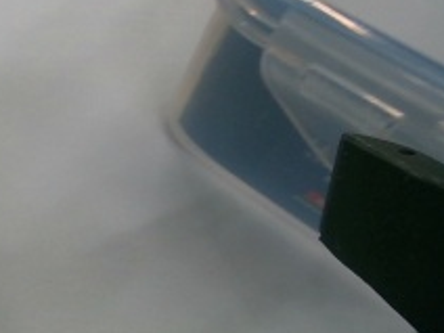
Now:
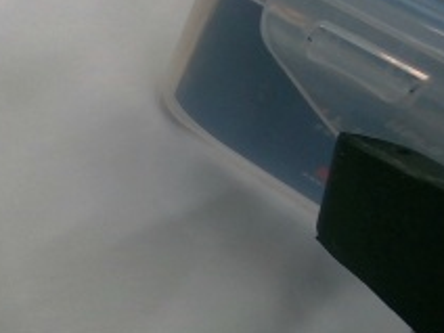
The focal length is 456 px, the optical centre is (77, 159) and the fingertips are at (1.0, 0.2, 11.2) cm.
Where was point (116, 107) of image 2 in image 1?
[123, 128]
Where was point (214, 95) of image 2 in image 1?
[216, 122]
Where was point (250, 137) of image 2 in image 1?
[247, 160]
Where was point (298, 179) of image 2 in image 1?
[290, 201]
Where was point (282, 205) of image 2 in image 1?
[274, 225]
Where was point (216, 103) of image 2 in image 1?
[217, 129]
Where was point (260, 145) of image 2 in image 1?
[256, 168]
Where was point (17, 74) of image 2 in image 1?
[32, 94]
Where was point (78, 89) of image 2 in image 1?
[88, 110]
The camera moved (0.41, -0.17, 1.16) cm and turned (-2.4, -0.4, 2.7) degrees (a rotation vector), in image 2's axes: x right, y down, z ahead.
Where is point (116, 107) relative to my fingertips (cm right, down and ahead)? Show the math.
Same point in image 1: (123, 128)
Lens distortion: small
Corrected for the turn = (123, 128) rotated by (2.4, 0.4, -2.7) degrees = (124, 107)
Shift in x = 124 - 116 = 8 px, too small to triangulate
Depth ≈ 13.8 cm
Right of the camera = (x - centre x) × depth / focal length = (116 - 77) × 13.8 / 456 = 1.2 cm
Down from the camera = (y - centre y) × depth / focal length = (107 - 159) × 13.8 / 456 = -1.6 cm
Offset = (right, down, depth) - fingertips = (1.2, -1.6, 13.8) - (1.0, 0.2, 11.2) = (0.2, -1.8, 2.6) cm
Between the fingers? no
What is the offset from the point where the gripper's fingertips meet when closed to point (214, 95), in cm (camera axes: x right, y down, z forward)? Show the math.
Same point in image 1: (216, 122)
Lens distortion: small
Corrected for the turn = (216, 122) rotated by (2.4, 0.4, -2.7) degrees = (218, 96)
Shift in x = 218 - 214 = 4 px, too small to triangulate
Depth ≈ 11.9 cm
Right of the camera = (x - centre x) × depth / focal length = (214 - 77) × 11.9 / 456 = 3.6 cm
Down from the camera = (y - centre y) × depth / focal length = (95 - 159) × 11.9 / 456 = -1.7 cm
Offset = (right, down, depth) - fingertips = (3.6, -1.7, 11.9) - (1.0, 0.2, 11.2) = (2.6, -1.9, 0.7) cm
Between the fingers? maybe
